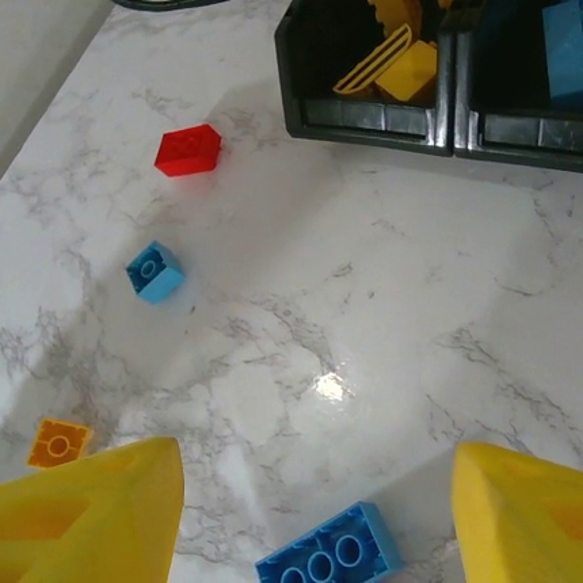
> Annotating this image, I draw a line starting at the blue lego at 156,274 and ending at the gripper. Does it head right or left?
right
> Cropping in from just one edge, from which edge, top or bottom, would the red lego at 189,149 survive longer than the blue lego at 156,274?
bottom
